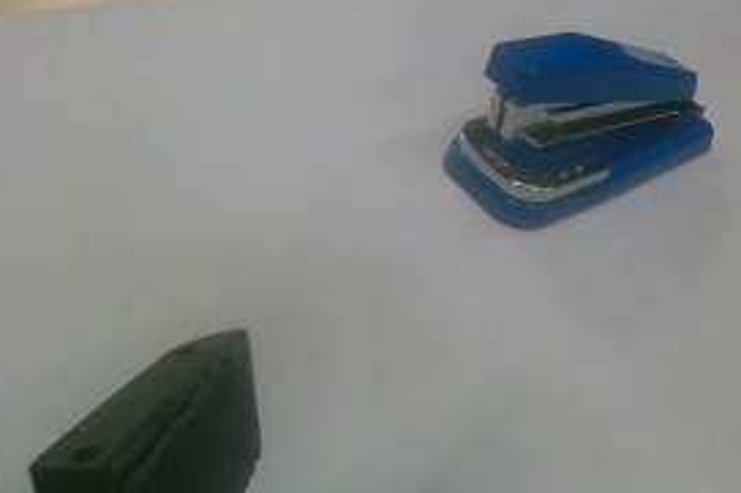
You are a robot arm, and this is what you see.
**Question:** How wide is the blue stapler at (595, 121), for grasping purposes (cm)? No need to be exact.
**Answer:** 7 centimetres wide.

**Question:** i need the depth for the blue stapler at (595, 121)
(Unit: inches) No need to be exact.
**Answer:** It's 10 inches away.

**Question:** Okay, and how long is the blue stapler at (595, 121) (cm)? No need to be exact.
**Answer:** It's 11 centimetres long.

